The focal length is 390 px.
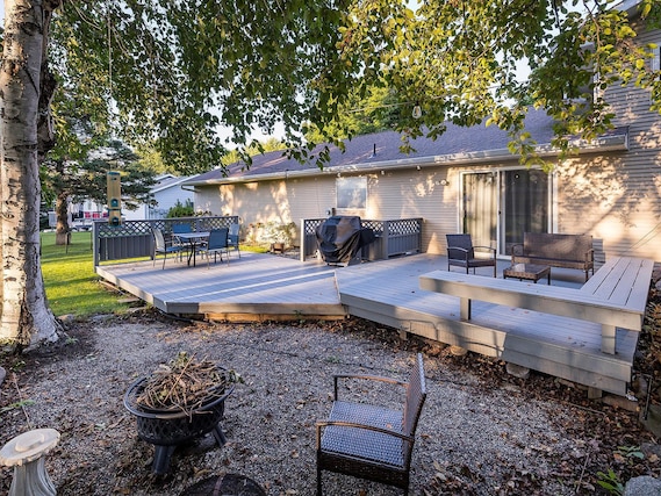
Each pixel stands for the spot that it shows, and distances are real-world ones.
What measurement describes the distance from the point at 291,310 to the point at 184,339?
4.58 ft

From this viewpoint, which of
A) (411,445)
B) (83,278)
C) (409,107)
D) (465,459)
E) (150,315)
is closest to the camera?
(411,445)

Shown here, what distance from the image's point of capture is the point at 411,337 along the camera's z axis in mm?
4715

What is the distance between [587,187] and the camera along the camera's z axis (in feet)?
23.9

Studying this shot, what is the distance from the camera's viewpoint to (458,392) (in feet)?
11.2

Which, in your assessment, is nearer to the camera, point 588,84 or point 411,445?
point 411,445

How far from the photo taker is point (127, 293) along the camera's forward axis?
7.50 m

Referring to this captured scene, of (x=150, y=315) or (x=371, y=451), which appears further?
(x=150, y=315)

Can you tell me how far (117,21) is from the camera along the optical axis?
17.0 feet

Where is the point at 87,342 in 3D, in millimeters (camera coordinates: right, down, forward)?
(-2878, 1119, 4712)

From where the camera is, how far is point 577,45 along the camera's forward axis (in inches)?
137

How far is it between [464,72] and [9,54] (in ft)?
15.9

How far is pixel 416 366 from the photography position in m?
2.25

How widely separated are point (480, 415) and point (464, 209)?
6.72 meters

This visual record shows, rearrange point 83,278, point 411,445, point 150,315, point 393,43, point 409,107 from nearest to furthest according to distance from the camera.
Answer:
1. point 411,445
2. point 393,43
3. point 409,107
4. point 150,315
5. point 83,278

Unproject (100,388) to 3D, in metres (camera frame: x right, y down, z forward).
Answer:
(-2.07, 1.27, 3.57)

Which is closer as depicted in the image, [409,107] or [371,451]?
[371,451]

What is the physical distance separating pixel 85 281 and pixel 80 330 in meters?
4.11

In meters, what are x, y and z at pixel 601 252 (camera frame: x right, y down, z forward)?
(5.13, 0.09, 7.22)

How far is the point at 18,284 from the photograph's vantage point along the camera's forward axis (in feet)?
13.9

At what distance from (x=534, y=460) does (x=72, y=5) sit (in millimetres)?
6670

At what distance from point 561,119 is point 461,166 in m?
5.10

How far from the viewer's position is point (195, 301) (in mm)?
5641
